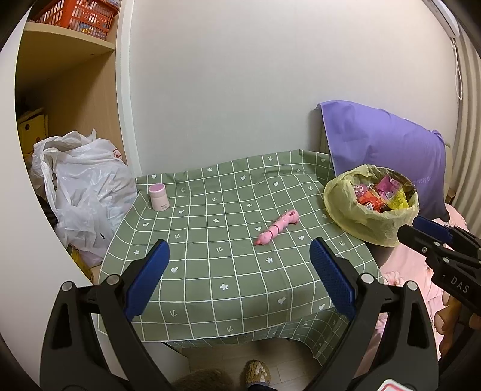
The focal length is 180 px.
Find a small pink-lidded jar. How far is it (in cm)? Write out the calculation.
Location: (158, 197)
Opposite edges: (155, 183), (161, 211)
Size in pixels = sqrt((161 - 155)^2 + (211 - 183)^2) = 29 px
Actual size: about 7.9 cm
Depth = focal length * actual size / size in pixels = 180 * 7.9 / 29 = 49.0 cm
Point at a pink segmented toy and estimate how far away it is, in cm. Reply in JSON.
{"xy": [277, 227], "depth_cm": 40.3}
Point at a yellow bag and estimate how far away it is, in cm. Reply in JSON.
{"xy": [370, 210], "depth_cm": 32.8}
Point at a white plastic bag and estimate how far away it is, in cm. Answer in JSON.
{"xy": [87, 186], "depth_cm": 27.8}
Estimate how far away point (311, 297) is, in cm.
29.8
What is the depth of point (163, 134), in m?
0.50
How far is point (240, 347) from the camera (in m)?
0.72
